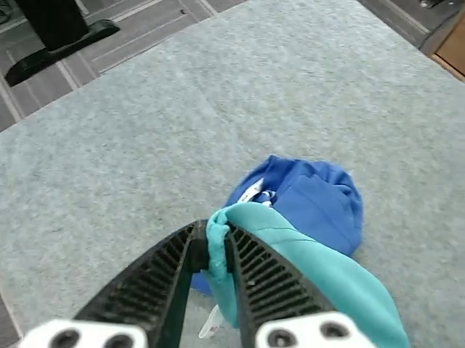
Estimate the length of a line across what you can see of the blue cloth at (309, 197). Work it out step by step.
Real size ≈ 12.8 cm
Edge pixels: (250, 173), (361, 218)
Apparent size = sqrt((361 - 250)^2 + (218 - 173)^2) = 120 px
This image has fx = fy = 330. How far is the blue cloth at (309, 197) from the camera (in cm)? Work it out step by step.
Depth = focal length * real size / apparent size = 330 * 12.8 / 120 = 35.2 cm
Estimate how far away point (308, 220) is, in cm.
31.6
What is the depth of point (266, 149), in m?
0.409
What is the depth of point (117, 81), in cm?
44.6
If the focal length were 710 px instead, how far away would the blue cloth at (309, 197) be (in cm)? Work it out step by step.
Depth = focal length * real size / apparent size = 710 * 12.8 / 120 = 75.7 cm
